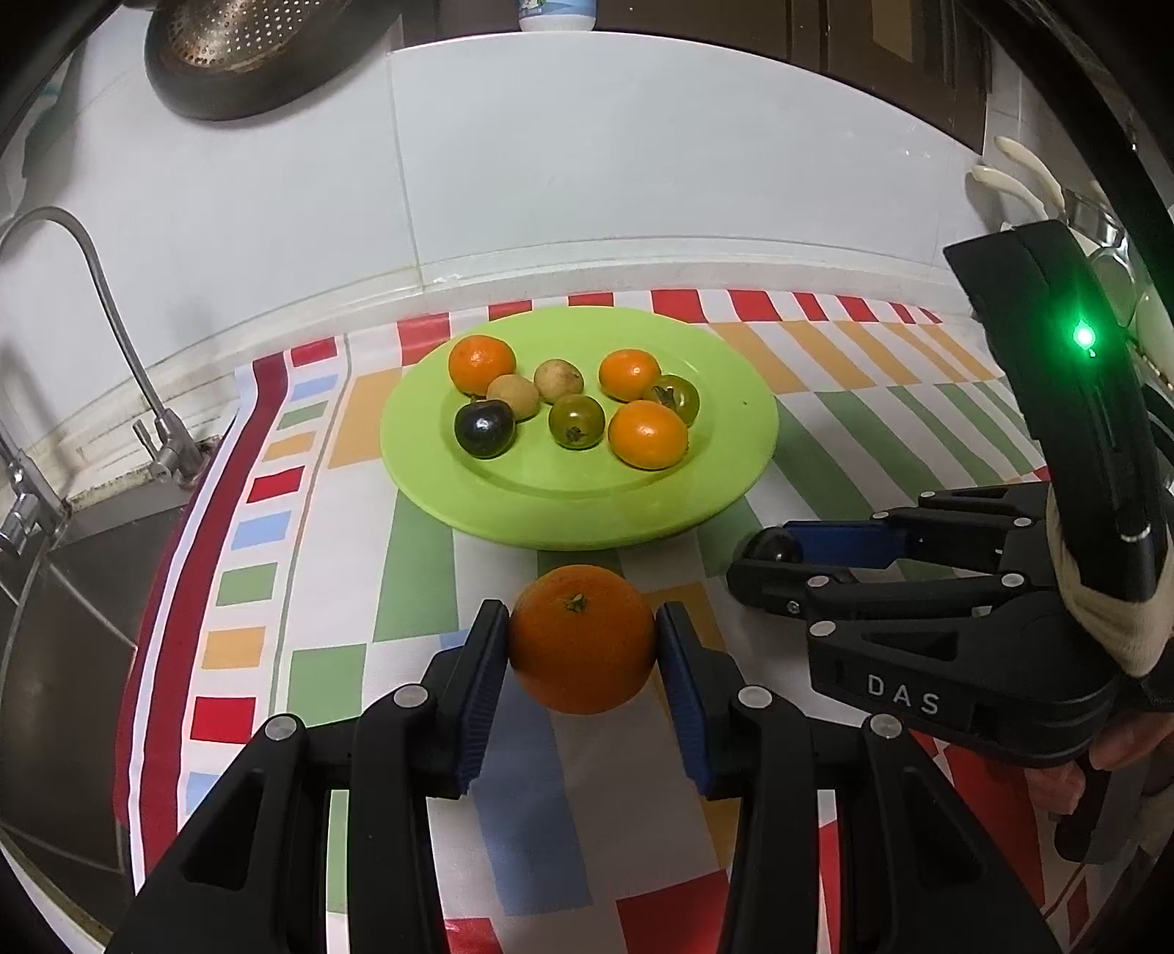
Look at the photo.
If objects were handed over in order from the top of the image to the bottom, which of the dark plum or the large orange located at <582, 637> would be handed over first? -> The dark plum.
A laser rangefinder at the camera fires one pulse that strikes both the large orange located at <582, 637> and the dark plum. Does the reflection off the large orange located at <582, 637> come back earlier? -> Yes.
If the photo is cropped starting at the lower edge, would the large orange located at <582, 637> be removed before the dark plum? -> Yes.
